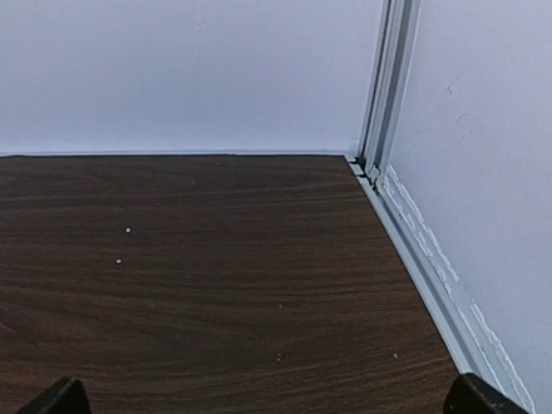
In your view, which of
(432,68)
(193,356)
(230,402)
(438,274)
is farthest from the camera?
(432,68)

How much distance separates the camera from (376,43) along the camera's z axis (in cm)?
43.0

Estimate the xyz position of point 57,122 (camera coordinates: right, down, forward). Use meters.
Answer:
(-0.241, -0.091, 0.420)

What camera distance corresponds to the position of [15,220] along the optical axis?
32.4cm

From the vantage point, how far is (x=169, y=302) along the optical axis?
27.6cm

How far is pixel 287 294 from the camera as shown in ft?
0.96

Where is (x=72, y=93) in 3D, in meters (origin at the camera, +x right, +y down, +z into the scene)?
(-0.218, -0.119, 0.408)

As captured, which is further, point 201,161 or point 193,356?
point 201,161

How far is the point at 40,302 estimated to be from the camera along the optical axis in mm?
257

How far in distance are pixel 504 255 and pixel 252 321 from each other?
0.613 ft

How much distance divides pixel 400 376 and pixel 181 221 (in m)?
0.21

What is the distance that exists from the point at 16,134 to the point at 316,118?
0.34 meters

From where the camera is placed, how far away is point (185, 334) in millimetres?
256

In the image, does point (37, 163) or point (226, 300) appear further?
point (37, 163)

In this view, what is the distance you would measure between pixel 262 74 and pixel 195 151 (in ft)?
0.36

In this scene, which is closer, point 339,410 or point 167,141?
point 339,410

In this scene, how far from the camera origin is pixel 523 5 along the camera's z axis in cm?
24.4

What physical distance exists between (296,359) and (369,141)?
302 millimetres

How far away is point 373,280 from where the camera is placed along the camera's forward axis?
1.025ft

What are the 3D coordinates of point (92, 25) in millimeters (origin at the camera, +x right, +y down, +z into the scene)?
(-186, -182, 376)

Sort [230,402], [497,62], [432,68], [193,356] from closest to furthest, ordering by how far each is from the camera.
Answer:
[230,402] < [193,356] < [497,62] < [432,68]

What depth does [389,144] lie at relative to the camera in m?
0.47

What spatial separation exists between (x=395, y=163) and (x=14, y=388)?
0.41 meters
